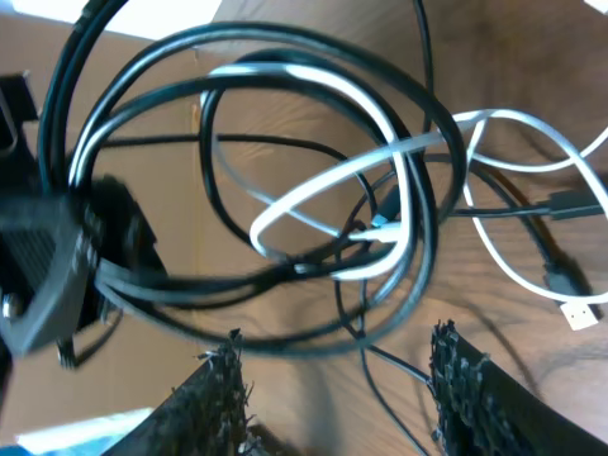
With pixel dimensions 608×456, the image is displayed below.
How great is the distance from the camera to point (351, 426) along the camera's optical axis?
37.5 centimetres

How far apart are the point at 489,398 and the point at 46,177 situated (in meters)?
0.13

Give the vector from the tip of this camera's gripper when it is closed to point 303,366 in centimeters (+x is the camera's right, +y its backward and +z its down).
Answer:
(-0.4, -36.7, 12.1)

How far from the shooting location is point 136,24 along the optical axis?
0.84m

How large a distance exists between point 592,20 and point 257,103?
0.45m

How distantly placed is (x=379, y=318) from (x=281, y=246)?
0.20 metres

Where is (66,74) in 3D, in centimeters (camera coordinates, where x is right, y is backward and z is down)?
(-6.9, -12.2, -4.5)

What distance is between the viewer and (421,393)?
0.29 metres

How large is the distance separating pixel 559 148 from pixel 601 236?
1.93 inches

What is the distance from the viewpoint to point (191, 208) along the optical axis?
36.14 inches

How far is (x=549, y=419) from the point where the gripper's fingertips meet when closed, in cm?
4.9

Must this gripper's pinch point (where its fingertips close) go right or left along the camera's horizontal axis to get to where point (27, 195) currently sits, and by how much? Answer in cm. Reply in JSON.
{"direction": "left", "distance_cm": 8.9}

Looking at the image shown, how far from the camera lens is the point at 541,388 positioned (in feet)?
0.70

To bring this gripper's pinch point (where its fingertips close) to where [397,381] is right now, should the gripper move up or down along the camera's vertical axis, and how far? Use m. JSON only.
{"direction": "down", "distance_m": 0.086}

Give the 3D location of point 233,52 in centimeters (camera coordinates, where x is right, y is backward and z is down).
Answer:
(-11.5, -67.8, -28.8)

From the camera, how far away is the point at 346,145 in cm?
38.5

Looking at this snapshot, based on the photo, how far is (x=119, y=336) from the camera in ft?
2.79

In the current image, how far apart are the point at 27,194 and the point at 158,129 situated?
816 millimetres

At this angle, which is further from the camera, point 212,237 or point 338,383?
point 212,237

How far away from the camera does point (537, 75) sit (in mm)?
215

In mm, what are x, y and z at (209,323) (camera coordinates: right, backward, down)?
(-186, -825, 190)

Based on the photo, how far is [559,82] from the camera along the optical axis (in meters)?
0.20

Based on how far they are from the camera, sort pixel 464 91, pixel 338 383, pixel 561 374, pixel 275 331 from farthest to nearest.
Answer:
pixel 275 331
pixel 338 383
pixel 464 91
pixel 561 374

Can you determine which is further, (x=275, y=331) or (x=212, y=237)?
(x=212, y=237)

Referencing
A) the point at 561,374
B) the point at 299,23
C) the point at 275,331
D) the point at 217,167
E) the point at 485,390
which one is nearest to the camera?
the point at 485,390

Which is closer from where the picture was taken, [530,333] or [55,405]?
[530,333]

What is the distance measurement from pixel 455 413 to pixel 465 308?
0.20 meters
